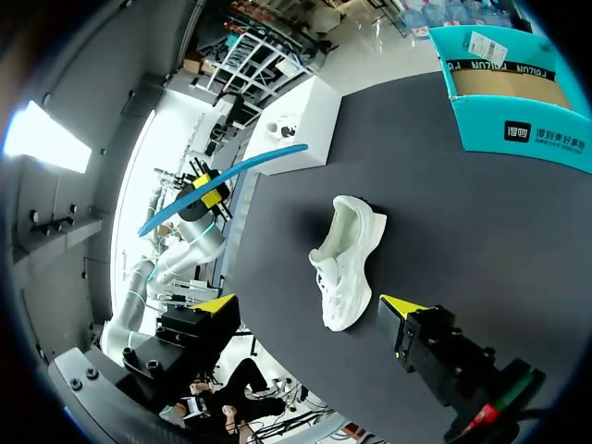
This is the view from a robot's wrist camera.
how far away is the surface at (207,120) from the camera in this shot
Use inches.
148.0 inches

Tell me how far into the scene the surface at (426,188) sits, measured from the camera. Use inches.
13.6 inches

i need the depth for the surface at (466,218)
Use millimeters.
273 millimeters

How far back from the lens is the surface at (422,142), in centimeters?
36.4 centimeters

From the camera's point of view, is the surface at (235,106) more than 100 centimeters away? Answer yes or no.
Yes

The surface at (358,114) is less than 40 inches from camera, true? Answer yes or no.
Yes

